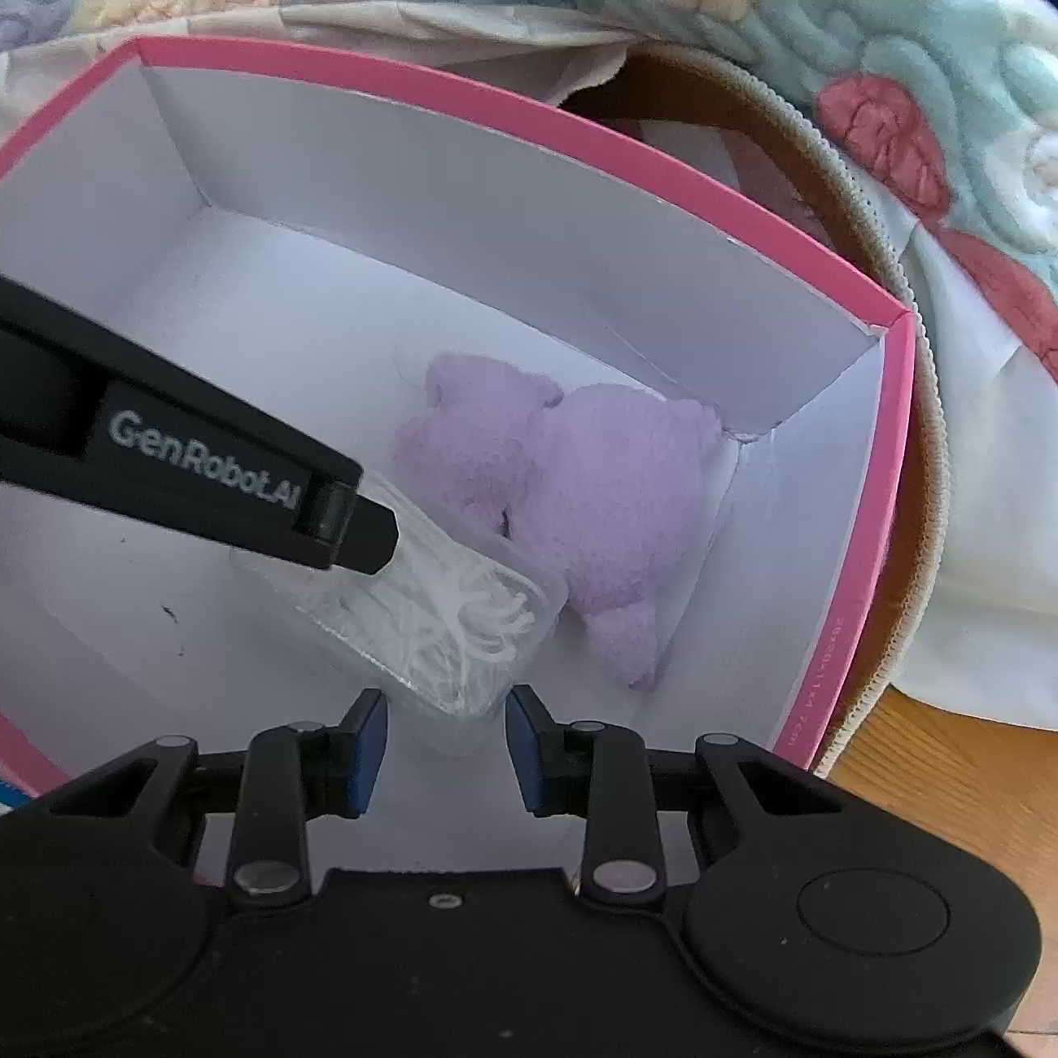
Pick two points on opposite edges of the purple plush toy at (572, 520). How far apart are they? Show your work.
Real size ≈ 9.1 cm
Edge pixels: (407, 479), (685, 549)
Size in pixels = √((685 - 407)² + (549 - 479)²) = 287 px
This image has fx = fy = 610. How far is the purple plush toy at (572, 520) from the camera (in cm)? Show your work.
Distance from the camera = focal length · real size / size in pixels = 610 · 9.1 / 287 = 19.3 cm
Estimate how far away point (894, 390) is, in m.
0.12
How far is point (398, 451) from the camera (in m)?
0.20
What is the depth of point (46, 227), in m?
0.17
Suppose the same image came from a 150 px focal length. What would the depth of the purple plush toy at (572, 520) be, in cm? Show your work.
Distance from the camera = focal length · real size / size in pixels = 150 · 9.1 / 287 = 4.8 cm
